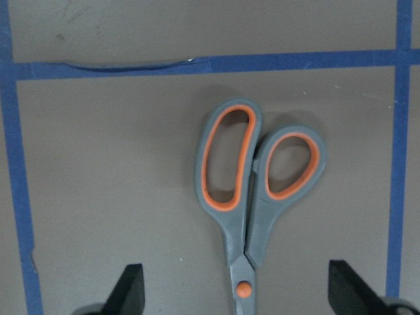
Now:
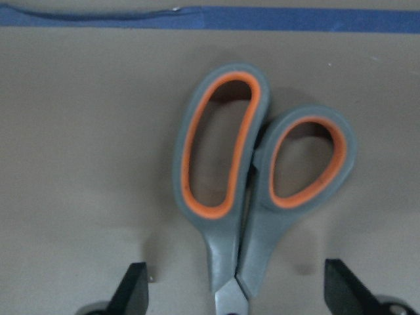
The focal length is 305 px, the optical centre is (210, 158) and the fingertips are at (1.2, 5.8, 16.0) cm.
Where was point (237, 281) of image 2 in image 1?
[246, 256]
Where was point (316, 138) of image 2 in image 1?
[298, 147]
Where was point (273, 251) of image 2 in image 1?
[271, 231]
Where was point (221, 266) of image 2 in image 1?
[233, 245]
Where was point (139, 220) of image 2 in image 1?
[169, 215]
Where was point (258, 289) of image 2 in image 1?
[262, 260]
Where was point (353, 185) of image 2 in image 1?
[326, 179]
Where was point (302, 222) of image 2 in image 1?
[291, 208]
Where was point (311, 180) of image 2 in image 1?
[296, 178]
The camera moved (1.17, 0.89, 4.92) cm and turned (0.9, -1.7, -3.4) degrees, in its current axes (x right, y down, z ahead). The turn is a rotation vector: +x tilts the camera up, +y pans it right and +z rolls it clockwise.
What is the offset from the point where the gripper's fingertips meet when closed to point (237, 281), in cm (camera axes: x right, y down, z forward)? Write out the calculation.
Same point in image 1: (246, 256)
Lens distortion: small
Without the rotation = (246, 256) rotated by (-0.9, 1.7, 3.4) degrees = (249, 264)
Disparity in y = 264 − 281 = -17 px
Pixels from centre = 264 − 158 = 106 px
Depth = (focal length × move down − pixels from centre × move ahead) / disparity = (305 × 0.89 − 106 × 4.92) / (-17) = (271.45 − 521.52) / (-17) = -250.07 / (-17) = 14.7 cm
Right of the camera = (x − centre x) × depth / focal length = (237 − 210) × 14.7 / 305 = 1.3 cm
Down from the camera = (y − centre y) × depth / focal length = (281 − 158) × 14.7 / 305 = 5.9 cm
From the fingertips = (right, down, depth) − fingertips = (1.3, 5.9, 14.7) − (1.2, 5.8, 16.0) = (0.1, 0.1, -1.3) cm
Between the fingers? yes
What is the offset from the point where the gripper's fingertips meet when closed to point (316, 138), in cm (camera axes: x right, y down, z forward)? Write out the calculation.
Same point in image 1: (298, 147)
Lens distortion: small
Without the rotation = (298, 147) rotated by (-0.9, 1.7, 3.4) degrees = (308, 157)
Disparity in y = 157 − 138 = 19 px
Pixels from centre = 157 − 158 = -1 px
Depth = (focal length × move down − pixels from centre × move ahead) / disparity = (305 × 0.89 − (-1) × 4.92) / 19 = (271.45 − (-4.92)) / 19 = 276.37 / 19 = 14.5 cm
Right of the camera = (x − centre x) × depth / focal length = (316 − 210) × 14.5 / 305 = 5.0 cm
Down from the camera = (y − centre y) × depth / focal length = (138 − 158) × 14.5 / 305 = -1.0 cm
From the fingertips = (right, down, depth) − fingertips = (5.0, -1.0, 14.5) − (1.2, 5.8, 16.0) = (3.8, -6.8, -1.5) cm
Between the fingers? no
